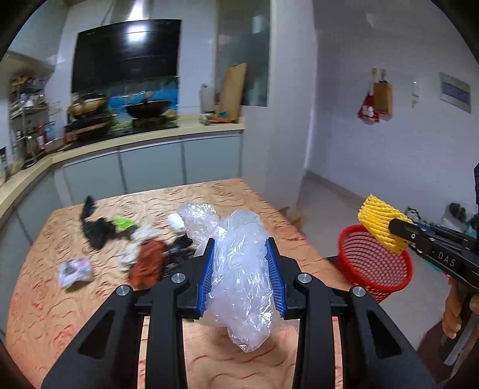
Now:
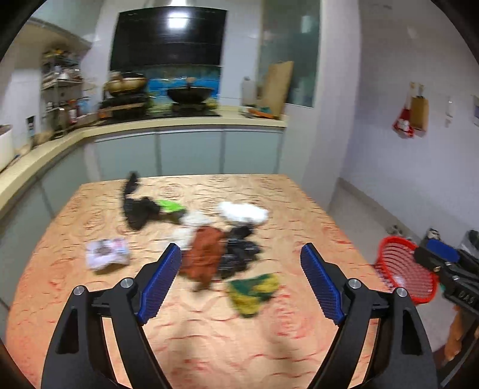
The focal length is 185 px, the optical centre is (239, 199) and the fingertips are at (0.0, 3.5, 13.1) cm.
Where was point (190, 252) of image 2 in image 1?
[136, 264]
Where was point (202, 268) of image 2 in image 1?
[143, 278]
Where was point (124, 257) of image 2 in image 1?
[85, 274]
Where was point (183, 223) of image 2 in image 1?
[134, 239]
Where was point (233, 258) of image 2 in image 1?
[175, 267]
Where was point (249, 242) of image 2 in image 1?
[189, 251]
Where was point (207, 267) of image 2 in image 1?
[148, 277]
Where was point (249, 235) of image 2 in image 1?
[192, 243]
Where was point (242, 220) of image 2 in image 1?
[186, 229]
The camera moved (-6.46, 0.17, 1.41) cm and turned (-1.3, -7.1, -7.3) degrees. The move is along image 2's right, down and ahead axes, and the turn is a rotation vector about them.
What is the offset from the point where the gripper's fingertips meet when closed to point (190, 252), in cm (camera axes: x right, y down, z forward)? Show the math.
Same point in image 1: (136, 264)
Lens distortion: too large to triangulate
Depth by eye ~ 23.1 cm
Right of the camera ~ -6.4 cm
Down from the camera ~ 7.0 cm
From the fingertips = (right, down, depth) - fingertips = (-6.4, 7.0, 23.1) - (0.0, 3.5, 13.1) = (-6.4, 3.5, 10.0) cm
Is that point where the fingertips would close? no
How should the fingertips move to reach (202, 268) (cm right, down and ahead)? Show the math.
Same point in image 1: (143, 278)
Lens distortion: too large to triangulate
Depth by eye ~ 20.5 cm
Right of the camera ~ -4.3 cm
Down from the camera ~ 8.2 cm
From the fingertips = (right, down, depth) - fingertips = (-4.3, 8.2, 20.5) - (0.0, 3.5, 13.1) = (-4.3, 4.7, 7.4) cm
Is that point where the fingertips would close? no
